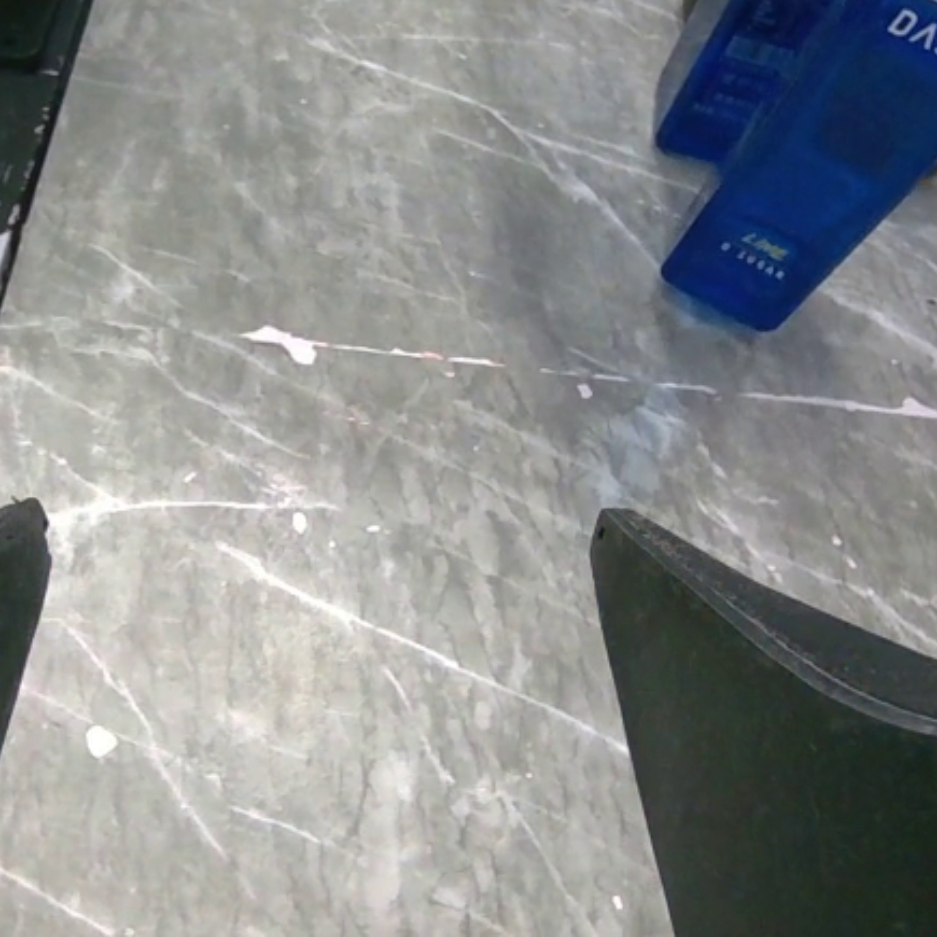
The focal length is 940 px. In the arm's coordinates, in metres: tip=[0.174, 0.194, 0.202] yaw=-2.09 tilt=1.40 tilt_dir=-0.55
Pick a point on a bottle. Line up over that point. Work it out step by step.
Bottle: at (907, 98)
Going straight down, the gripper lands at: (255, 760)
Error right in the image ~ 0.209 m
Error up in the image ~ 0.199 m
Image right, in the arm's axes = (cos(yaw), sin(yaw)) = (cos(-2.09), sin(-2.09)) = (-0.496, -0.868)
Image up, in the arm's axes = (-sin(yaw), cos(yaw)) = (0.868, -0.496)
Move = error right * image right + error up * image up = 0.209 * (-0.496, -0.868) + 0.199 * (0.868, -0.496) = (0.069, -0.280) m
Target = tip + move = (0.174, 0.194) + (0.069, -0.280) = (0.243, -0.086) m
Distance to move = sqrt(0.069**2 + (-0.280)**2) = 0.288 m
Lined up already (within 0.02 m)? 0.288 >= 0.02, so no
